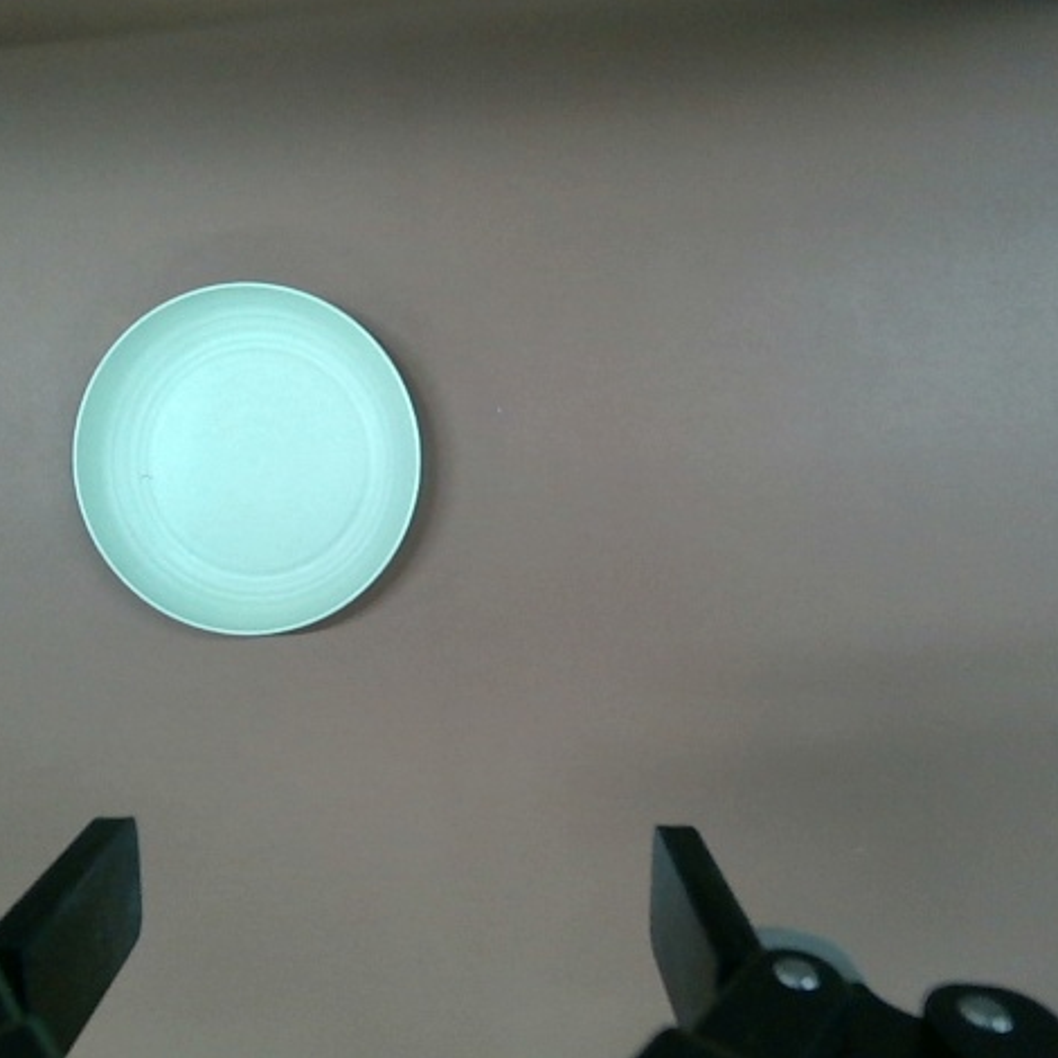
### width of the green plate? In centimetres, please.
22.7

